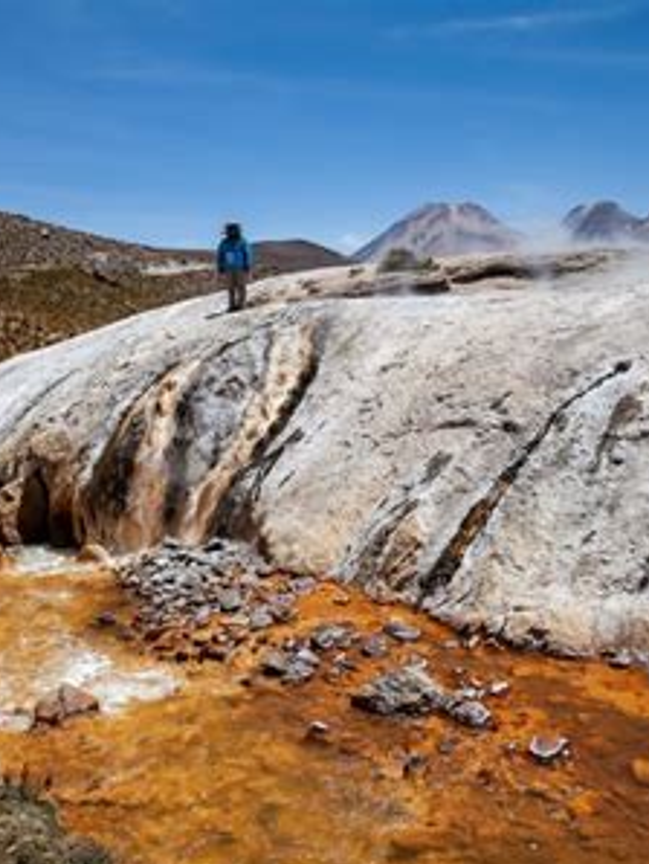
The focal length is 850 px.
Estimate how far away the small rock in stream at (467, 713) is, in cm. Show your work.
Edges: (448, 708), (492, 719)
Physical span ≈ 41.0 cm
Span in pixels = √((492 - 448)² + (719 - 708)²) = 45 px
Depth = focal length × physical span / span in pixels = 850 × 41.0 / 45 = 774.4 cm
